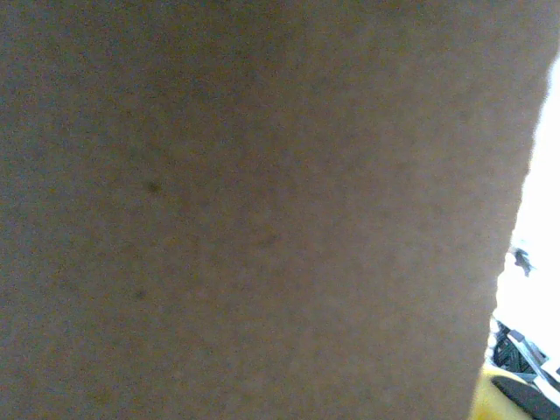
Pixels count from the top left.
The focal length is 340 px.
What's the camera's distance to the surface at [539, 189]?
11.5 in.

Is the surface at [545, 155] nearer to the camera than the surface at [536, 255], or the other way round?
The surface at [545, 155].

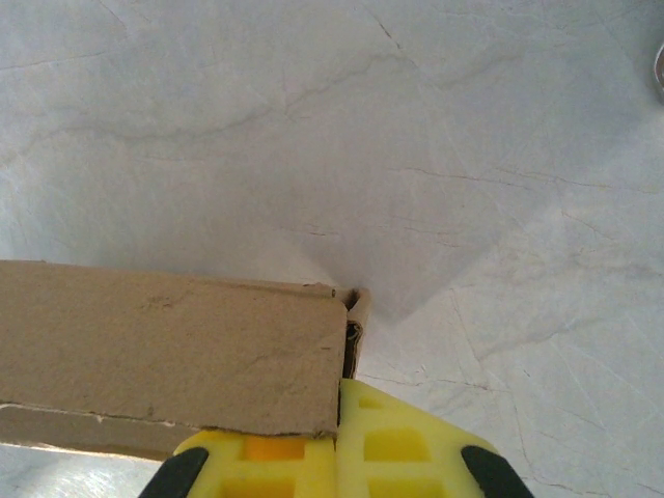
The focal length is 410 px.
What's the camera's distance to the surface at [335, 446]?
2.6 in.

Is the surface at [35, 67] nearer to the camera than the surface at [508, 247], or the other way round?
The surface at [508, 247].

